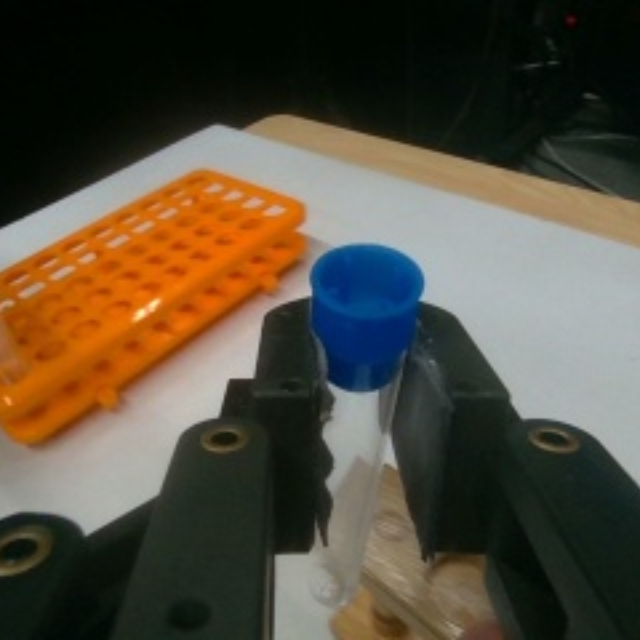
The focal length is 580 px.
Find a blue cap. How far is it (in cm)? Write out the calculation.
Pixel: (366, 278)
Opposite edges: (366, 246), (366, 390)
Span in pixels = 390 - 246 = 144 px
Physical span ≈ 1.9 cm
Depth = focal length * physical span / span in pixels = 580 * 1.9 / 144 = 7.7 cm
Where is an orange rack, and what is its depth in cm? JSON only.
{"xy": [105, 300], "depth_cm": 35.4}
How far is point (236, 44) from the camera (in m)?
1.469
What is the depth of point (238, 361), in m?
0.369
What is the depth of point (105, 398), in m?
0.336
